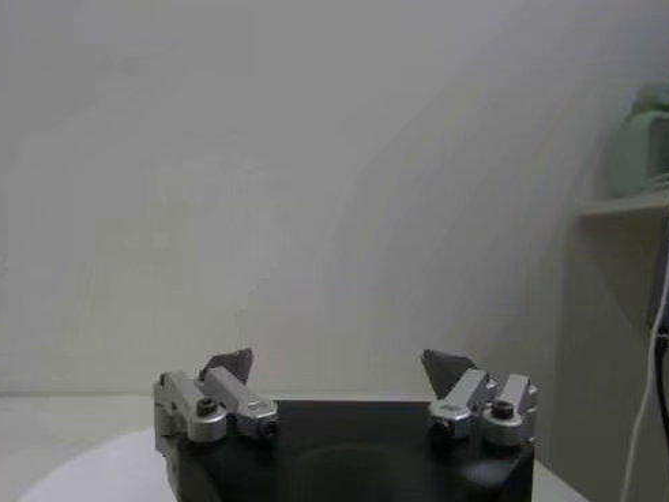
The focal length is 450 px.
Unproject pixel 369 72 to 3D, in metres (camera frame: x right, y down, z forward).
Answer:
(0.054, -0.273, 0.688)

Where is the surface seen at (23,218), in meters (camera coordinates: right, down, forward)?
(-0.431, -0.044, 0.600)

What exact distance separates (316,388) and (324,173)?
331 millimetres

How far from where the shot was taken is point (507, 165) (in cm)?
74.5

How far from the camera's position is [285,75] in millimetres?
663

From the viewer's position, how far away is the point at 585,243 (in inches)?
30.89

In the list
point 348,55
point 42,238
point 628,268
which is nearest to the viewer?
point 42,238

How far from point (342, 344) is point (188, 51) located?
493 millimetres

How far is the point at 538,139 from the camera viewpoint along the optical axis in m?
0.755

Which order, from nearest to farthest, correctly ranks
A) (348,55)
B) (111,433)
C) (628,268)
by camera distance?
1. (111,433)
2. (348,55)
3. (628,268)

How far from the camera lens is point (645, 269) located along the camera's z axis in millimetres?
813

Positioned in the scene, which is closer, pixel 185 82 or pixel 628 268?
pixel 185 82

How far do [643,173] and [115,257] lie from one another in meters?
0.834

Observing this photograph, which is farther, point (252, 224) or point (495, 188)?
point (495, 188)

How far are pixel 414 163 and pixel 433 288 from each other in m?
0.203

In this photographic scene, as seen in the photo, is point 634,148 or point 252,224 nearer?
point 252,224

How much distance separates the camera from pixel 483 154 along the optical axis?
735 mm

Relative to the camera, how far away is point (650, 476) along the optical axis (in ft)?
2.477

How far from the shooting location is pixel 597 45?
30.15 inches

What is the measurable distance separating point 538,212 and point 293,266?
42.5 centimetres

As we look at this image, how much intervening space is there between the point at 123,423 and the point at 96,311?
0.181 metres

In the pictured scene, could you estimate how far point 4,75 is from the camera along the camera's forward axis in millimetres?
596

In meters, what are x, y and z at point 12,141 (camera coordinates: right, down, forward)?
(-0.446, -0.152, 0.598)
